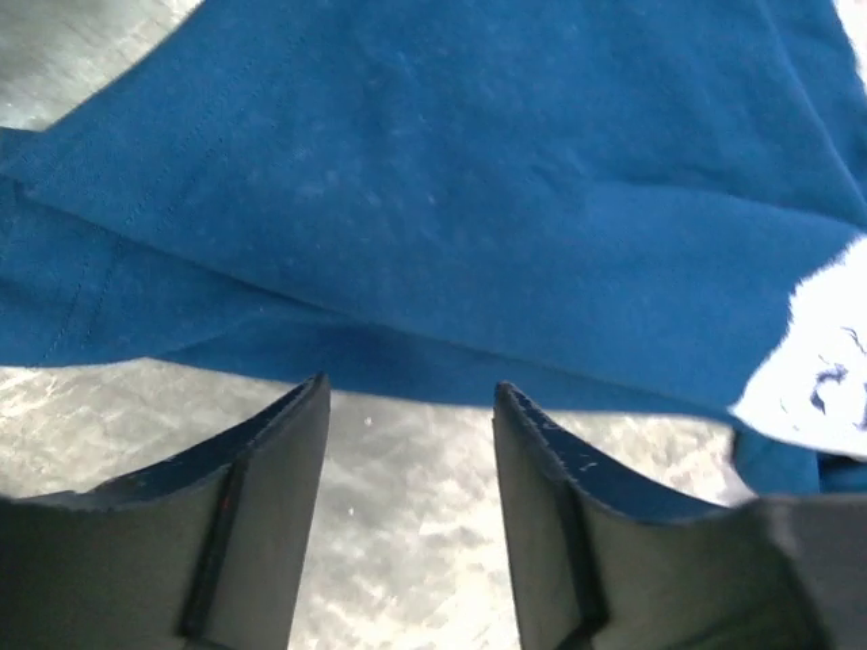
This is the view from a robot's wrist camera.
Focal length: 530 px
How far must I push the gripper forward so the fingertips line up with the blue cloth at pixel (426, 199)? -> Roughly 0.075 meters.
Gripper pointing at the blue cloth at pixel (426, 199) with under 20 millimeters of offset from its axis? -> Yes.
